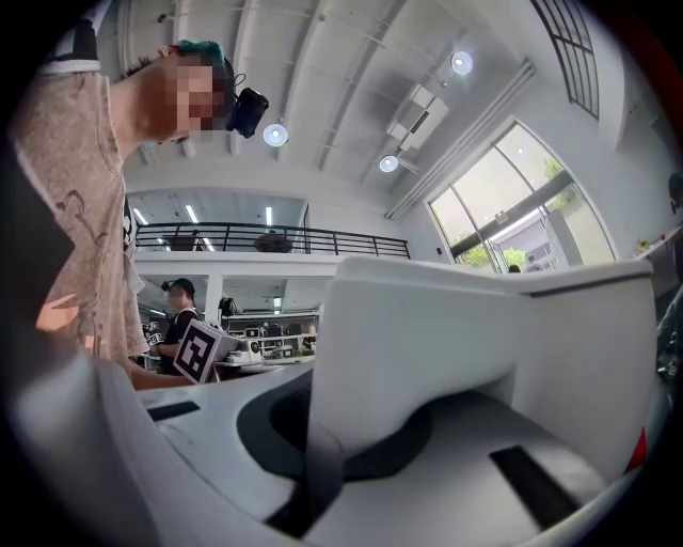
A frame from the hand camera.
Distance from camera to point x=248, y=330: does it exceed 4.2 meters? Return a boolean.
false
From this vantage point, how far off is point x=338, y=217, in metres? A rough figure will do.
4.4 meters
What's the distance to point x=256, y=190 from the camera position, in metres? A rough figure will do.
3.7 meters
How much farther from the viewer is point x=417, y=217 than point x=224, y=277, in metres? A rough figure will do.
1.9 meters
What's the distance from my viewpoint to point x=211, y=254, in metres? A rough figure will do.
2.6 meters
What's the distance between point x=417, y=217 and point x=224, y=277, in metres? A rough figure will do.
5.3 meters
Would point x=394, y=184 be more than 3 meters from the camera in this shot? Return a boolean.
true
